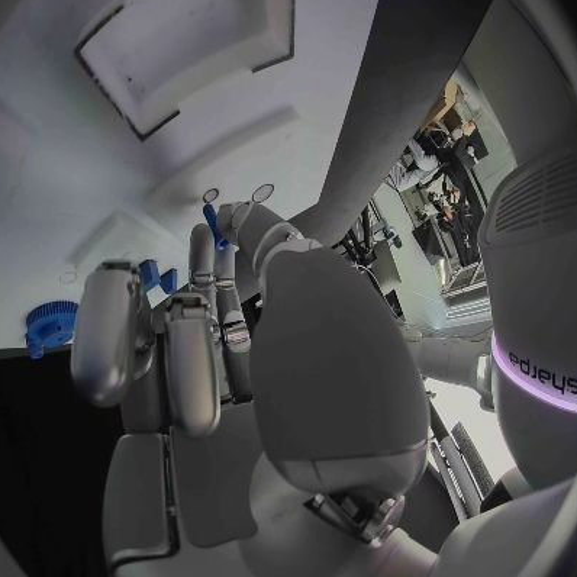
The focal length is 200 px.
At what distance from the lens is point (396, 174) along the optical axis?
7.418 ft

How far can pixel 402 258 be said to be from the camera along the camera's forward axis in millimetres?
3168

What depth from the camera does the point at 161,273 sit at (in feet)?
0.550

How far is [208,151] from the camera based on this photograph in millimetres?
98

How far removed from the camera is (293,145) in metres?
0.130

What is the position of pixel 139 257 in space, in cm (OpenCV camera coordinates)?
(-12.1, -2.0, 12.8)

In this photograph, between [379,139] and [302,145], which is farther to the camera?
[379,139]

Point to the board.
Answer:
(57, 157)

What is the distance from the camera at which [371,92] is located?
12.5cm

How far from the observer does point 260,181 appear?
0.478ft

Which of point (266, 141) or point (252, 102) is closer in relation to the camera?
point (252, 102)

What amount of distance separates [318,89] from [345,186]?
0.202m

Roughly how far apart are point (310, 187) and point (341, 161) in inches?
1.87

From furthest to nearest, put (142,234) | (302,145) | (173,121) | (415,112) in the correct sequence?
(415,112) → (302,145) → (142,234) → (173,121)

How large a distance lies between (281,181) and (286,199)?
3.6 cm

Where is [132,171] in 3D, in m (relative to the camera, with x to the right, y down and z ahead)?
(-0.083, -0.051, 0.075)

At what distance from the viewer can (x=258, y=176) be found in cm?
13.9

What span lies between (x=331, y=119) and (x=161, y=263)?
179 millimetres
